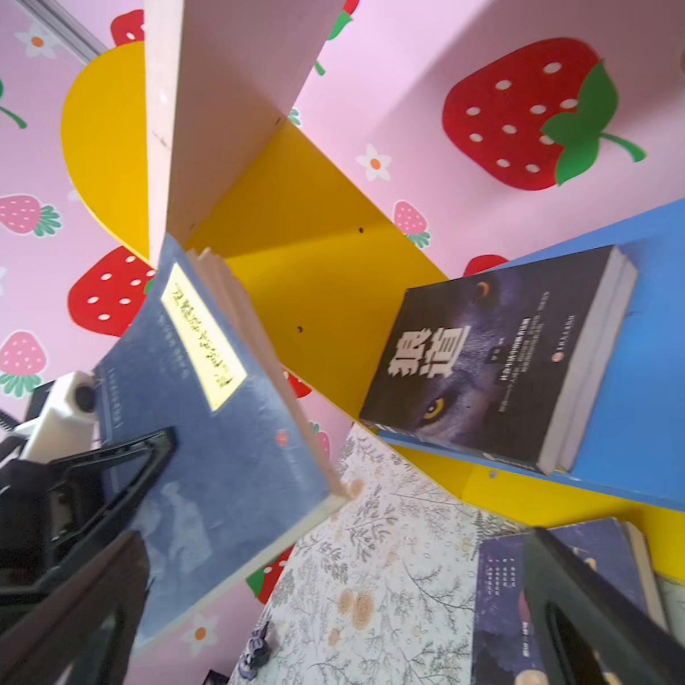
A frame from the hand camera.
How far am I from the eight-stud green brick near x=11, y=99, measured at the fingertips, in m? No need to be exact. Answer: Not in view.
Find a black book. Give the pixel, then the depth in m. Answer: x=499, y=361, 0.27 meters
